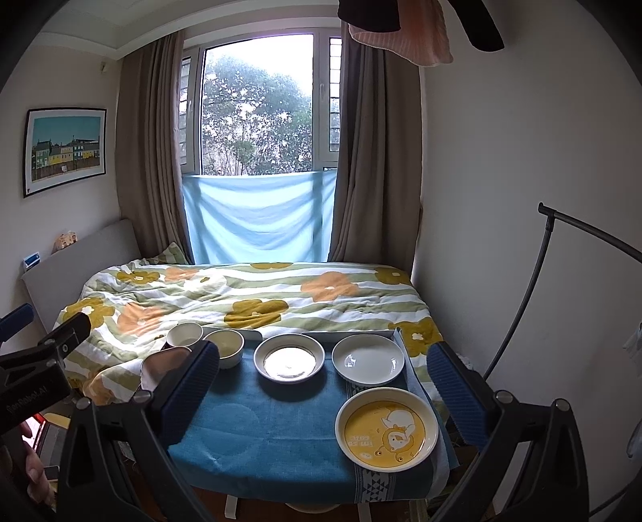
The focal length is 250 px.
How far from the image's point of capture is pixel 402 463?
0.32m

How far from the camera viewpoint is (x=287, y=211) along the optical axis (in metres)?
1.68

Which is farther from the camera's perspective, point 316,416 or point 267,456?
point 316,416

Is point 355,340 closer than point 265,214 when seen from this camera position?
Yes

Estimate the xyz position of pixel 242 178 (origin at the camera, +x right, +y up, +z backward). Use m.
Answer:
(-0.557, 0.683, -1.593)

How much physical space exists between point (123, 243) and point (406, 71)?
2.25 metres

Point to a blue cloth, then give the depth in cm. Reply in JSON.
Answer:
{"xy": [273, 433], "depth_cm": 39.4}

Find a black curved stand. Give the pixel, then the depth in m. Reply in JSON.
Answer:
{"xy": [521, 304], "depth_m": 0.421}

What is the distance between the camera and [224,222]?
1684 millimetres

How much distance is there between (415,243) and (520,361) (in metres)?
1.08

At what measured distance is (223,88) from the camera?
1.32 metres

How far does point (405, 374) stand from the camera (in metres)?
0.52

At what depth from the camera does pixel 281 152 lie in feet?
5.11

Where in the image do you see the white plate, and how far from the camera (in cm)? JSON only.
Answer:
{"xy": [369, 358], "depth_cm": 59.2}

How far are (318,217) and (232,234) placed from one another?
2.110 ft

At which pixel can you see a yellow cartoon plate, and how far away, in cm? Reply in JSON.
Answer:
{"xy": [387, 432], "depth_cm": 39.0}

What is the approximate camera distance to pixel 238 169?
1584mm

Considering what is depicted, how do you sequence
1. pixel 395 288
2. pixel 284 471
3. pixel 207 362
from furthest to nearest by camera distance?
pixel 395 288 → pixel 284 471 → pixel 207 362

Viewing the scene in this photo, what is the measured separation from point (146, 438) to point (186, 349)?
22.36 inches

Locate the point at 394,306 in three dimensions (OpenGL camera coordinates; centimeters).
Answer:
(35.0, -15.1, -112.7)

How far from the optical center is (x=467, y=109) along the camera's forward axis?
29.57 inches
